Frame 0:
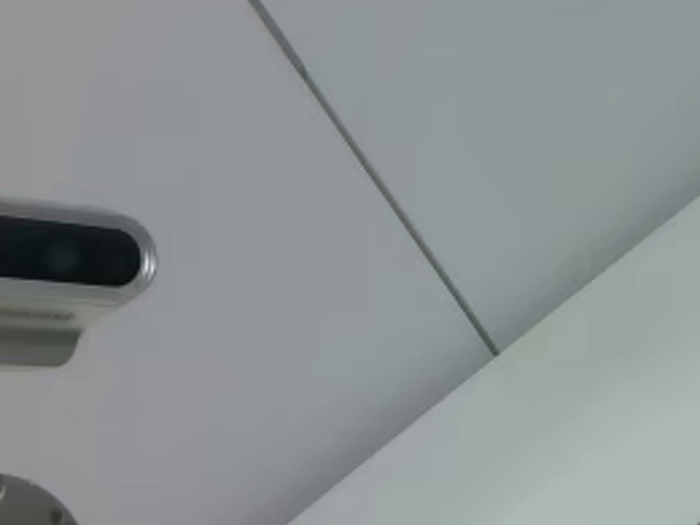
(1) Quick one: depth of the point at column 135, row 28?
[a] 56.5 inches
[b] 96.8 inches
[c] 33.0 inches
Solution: [c] 33.0 inches
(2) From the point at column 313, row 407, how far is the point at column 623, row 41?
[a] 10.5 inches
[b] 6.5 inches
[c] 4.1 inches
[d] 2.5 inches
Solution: [a] 10.5 inches
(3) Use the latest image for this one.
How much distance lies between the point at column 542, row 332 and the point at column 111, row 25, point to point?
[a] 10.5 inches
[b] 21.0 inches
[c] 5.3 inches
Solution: [a] 10.5 inches
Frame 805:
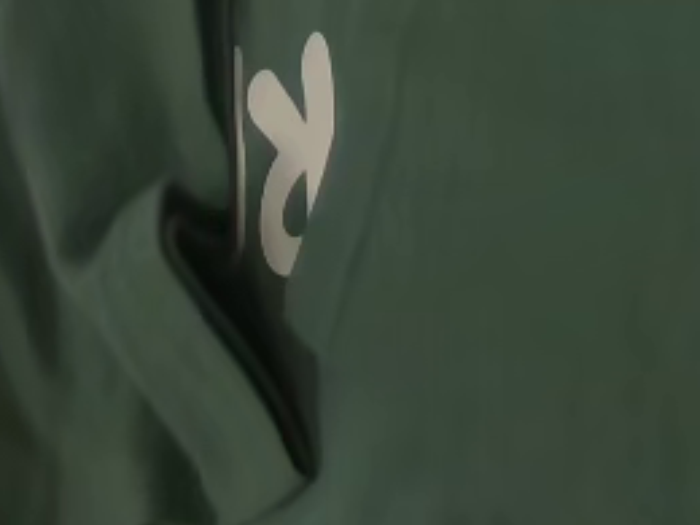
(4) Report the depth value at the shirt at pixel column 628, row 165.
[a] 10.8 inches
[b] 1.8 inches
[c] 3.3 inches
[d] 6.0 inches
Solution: [a] 10.8 inches
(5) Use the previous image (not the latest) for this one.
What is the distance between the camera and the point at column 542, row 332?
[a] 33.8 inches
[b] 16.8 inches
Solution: [a] 33.8 inches
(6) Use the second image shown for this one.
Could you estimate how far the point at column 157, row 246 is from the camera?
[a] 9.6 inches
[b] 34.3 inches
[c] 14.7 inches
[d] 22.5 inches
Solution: [c] 14.7 inches
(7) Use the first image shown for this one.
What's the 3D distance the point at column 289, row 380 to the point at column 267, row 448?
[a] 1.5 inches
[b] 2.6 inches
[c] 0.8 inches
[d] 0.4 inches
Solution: [a] 1.5 inches
